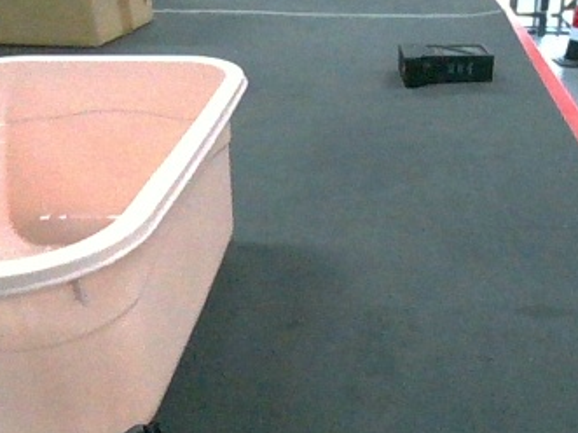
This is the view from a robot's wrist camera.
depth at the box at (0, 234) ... 61 centimetres
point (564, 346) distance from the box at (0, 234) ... 45 centimetres
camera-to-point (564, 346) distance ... 46 centimetres
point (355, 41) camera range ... 134 centimetres
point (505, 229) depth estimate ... 63 centimetres
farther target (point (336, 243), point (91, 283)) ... point (336, 243)
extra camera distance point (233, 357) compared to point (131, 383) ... 10 centimetres
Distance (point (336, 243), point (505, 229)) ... 16 centimetres
